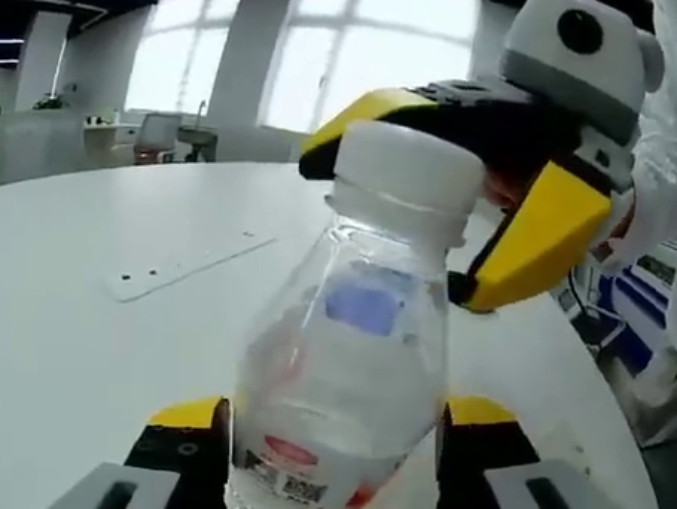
<question>What distance is there between the spot at pixel (113, 162) and the spot at pixel (124, 421)? I need it in cm. Answer in JSON.</question>
<answer>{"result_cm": 307.2}</answer>
<question>What distance is the spot at pixel (350, 505) from the camera at? I need it in cm. Answer in JSON.</question>
<answer>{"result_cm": 7.4}</answer>
<question>Camera-to-spot at pixel (124, 421) range? I need it in cm. Answer in JSON.</question>
<answer>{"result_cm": 13.8}</answer>
<question>how far away is the spot at pixel (113, 162) from the camera in this shot
I need it in cm. Answer in JSON.</question>
<answer>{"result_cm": 229.3}</answer>
